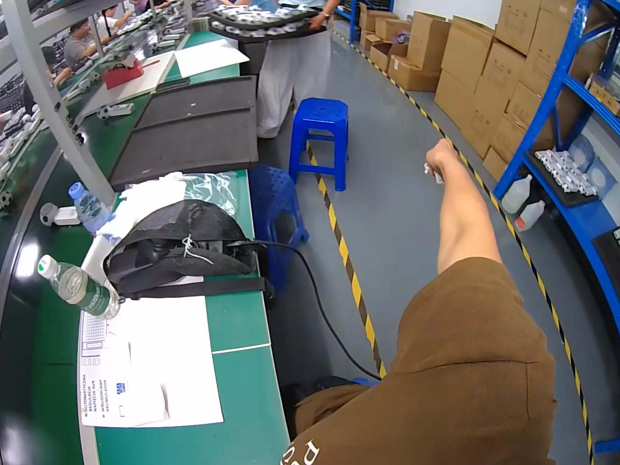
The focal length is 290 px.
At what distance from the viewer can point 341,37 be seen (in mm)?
4022

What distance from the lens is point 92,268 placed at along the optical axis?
0.427 meters

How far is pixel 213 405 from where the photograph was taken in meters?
0.356

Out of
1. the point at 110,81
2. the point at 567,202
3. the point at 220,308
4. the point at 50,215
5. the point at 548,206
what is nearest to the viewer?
the point at 220,308

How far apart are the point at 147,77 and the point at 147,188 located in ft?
3.031

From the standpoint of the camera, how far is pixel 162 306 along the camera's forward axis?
45.1 centimetres

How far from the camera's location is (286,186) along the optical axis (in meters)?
1.106

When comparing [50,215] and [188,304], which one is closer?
[188,304]

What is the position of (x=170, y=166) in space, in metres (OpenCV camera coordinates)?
(-0.348, -0.170, 0.648)

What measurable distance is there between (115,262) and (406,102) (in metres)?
2.865

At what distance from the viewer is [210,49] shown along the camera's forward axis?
49.86 inches

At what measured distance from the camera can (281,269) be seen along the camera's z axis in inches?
48.68

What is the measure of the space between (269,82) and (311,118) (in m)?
0.556

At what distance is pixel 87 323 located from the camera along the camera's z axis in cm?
41.4

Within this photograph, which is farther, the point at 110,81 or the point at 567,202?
the point at 567,202

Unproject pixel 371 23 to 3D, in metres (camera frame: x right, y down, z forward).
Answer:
(0.857, -2.954, 3.183)

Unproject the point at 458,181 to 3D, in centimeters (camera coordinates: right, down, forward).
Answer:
(21.4, -7.5, 37.0)

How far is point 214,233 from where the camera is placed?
0.452 meters

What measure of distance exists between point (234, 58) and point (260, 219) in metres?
0.803

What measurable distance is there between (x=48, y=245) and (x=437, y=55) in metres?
3.175

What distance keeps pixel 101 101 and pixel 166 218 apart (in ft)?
3.510

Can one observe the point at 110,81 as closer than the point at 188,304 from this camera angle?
No

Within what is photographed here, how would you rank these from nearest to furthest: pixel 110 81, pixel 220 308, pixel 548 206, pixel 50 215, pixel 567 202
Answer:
pixel 220 308 < pixel 50 215 < pixel 110 81 < pixel 567 202 < pixel 548 206
